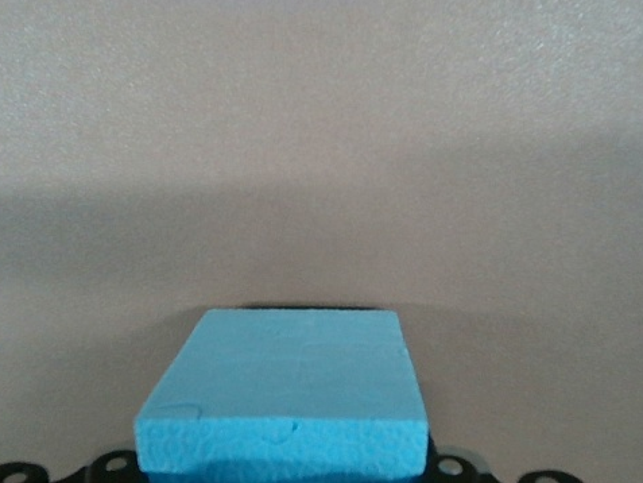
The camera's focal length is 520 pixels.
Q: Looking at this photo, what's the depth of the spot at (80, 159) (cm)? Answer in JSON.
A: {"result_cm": 16.7}
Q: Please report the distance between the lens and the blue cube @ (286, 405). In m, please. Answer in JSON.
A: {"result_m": 0.110}
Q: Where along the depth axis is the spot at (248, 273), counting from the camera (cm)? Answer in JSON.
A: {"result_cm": 17.1}
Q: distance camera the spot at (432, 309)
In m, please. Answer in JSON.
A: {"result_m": 0.171}
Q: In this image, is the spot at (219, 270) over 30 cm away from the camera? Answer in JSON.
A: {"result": false}
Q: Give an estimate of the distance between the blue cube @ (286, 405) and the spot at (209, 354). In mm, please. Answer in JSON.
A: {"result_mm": 32}
